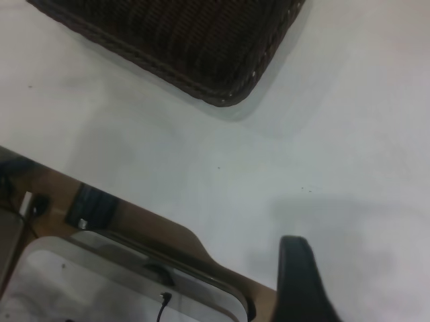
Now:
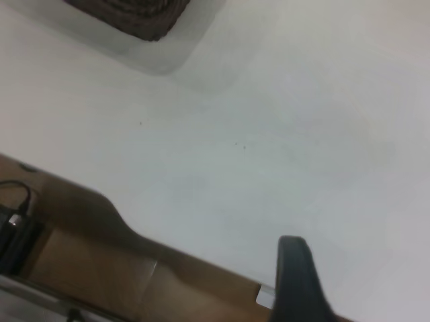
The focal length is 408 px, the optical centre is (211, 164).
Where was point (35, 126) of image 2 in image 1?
[133, 170]
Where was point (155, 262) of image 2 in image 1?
hidden
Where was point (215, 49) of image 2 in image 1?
[285, 94]
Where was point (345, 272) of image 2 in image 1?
[394, 307]
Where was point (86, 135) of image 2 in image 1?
[173, 178]
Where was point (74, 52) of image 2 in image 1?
[161, 101]
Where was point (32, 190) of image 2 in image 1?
hidden
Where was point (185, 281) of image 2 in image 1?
hidden
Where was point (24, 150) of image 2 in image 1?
[125, 191]
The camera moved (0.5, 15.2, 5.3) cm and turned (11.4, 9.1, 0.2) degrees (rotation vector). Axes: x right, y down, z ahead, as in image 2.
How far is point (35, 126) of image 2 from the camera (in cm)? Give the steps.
Same point in image 1: (133, 170)
Lens distortion: small
Without the rotation = (133, 170) rotated by (-11.4, -9.1, -0.2) degrees = (60, 255)
Disparity in y = 255 - 126 = 129 px
Pixels from centre = 255 - 164 = 91 px
Depth = (focal length × move down - pixels from centre × move ahead) / disparity = (408 × 15.2 - 91 × 5.3) / 129 = (6201.6 - 482.3) / 129 = 5719.3 / 129 = 44.3 cm
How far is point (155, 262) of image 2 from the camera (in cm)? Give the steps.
Same point in image 1: hidden, so can't triangulate
Depth by eye ≈ 132.8 cm
